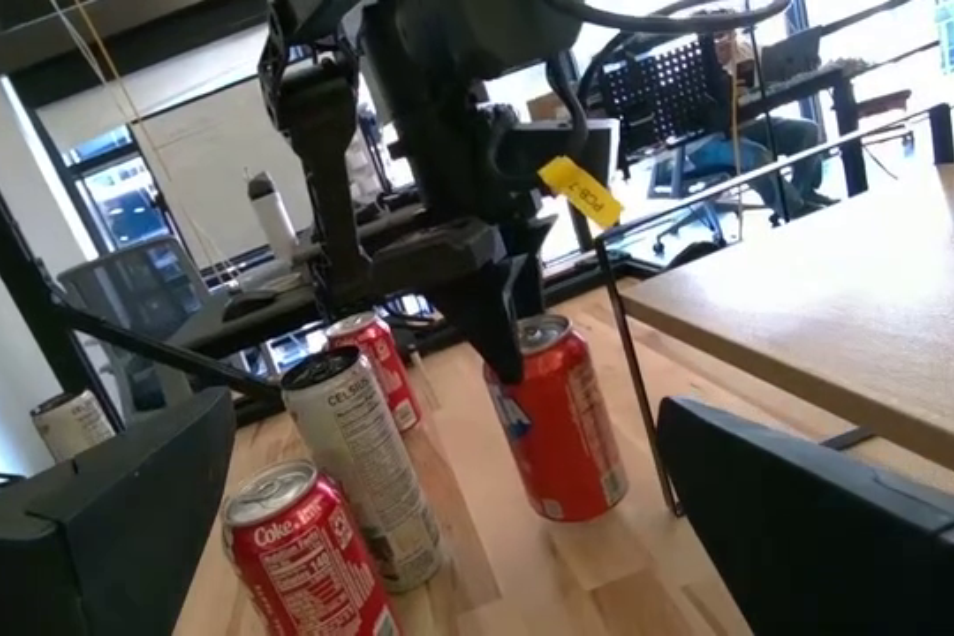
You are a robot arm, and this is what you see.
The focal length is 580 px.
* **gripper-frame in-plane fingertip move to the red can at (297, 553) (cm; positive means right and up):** [-6.4, -14.9]
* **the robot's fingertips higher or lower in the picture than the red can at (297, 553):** higher
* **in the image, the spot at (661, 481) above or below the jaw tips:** below
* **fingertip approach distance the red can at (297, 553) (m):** 0.126
